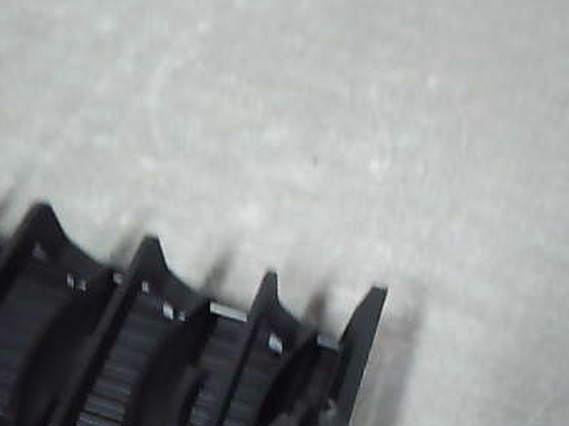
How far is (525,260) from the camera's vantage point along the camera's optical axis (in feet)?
1.365

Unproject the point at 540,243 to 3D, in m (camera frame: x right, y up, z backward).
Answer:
(0.154, -0.018, -0.423)

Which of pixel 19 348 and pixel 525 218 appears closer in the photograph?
pixel 19 348

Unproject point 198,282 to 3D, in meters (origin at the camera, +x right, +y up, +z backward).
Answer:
(-0.049, -0.040, -0.402)

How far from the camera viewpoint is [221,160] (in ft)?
1.487

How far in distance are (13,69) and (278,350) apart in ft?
0.923

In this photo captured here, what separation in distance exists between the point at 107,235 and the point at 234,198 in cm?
7.9

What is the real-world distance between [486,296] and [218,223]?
163 mm

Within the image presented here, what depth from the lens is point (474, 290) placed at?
404 mm

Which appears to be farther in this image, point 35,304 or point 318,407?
point 35,304

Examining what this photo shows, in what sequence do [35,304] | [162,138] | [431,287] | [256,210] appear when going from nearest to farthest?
1. [35,304]
2. [431,287]
3. [256,210]
4. [162,138]

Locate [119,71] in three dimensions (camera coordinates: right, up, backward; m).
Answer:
(-0.111, 0.096, -0.494)

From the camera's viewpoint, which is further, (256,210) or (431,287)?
(256,210)

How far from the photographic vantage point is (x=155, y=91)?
48.4cm

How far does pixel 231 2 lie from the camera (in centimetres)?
53.7

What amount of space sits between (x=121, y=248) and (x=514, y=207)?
0.790 feet

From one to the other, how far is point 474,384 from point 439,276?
0.068 metres

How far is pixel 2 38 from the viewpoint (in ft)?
1.666

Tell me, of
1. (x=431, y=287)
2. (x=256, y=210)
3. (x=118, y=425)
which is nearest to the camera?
(x=118, y=425)

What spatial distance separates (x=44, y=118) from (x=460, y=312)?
0.949 ft

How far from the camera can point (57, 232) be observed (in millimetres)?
365

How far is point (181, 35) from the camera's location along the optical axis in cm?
51.5

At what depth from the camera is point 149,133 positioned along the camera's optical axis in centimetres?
46.3
